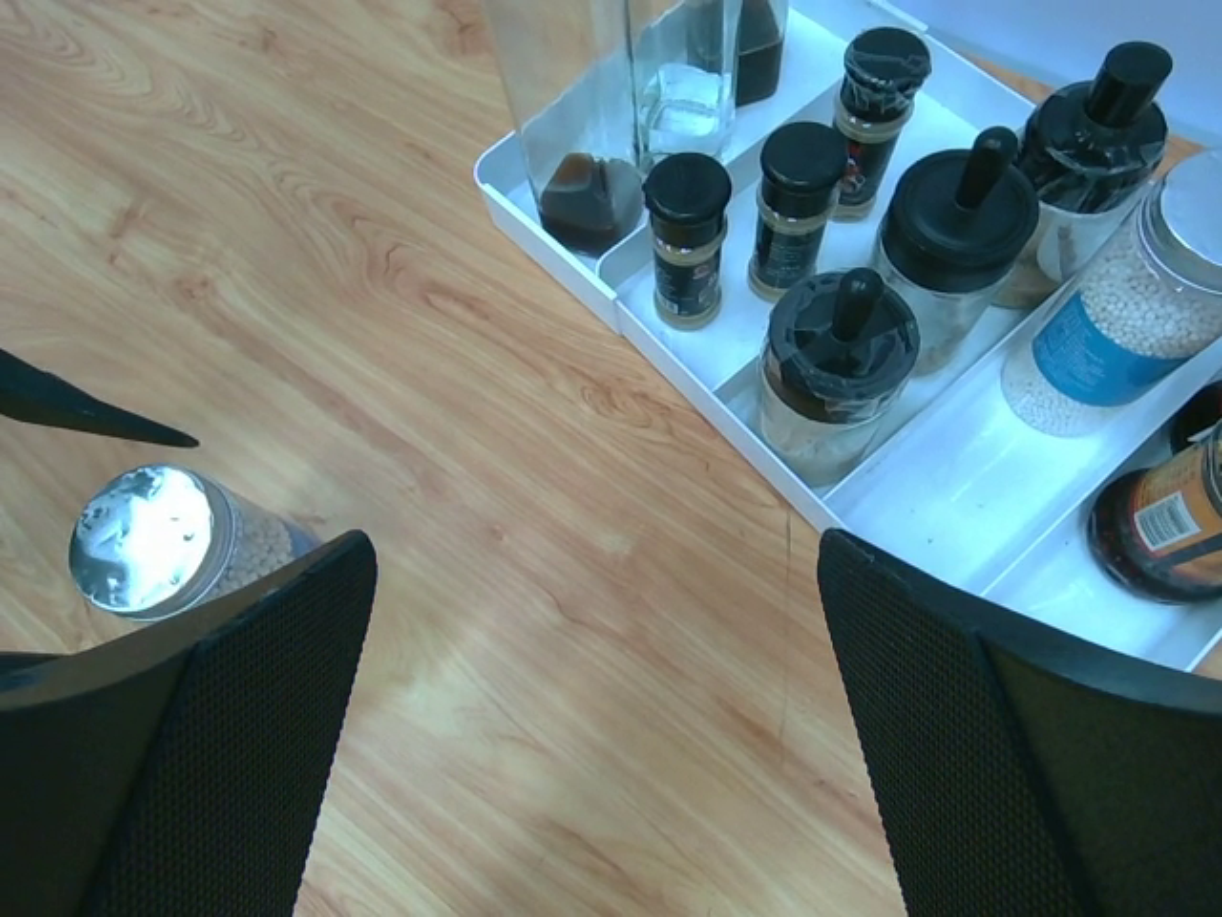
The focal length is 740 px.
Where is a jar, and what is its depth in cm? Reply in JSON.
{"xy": [1138, 314], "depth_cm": 29.4}
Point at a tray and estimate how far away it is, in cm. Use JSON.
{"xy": [978, 497], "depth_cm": 38.5}
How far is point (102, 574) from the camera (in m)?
0.266
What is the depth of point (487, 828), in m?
0.360
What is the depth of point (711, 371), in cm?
42.6
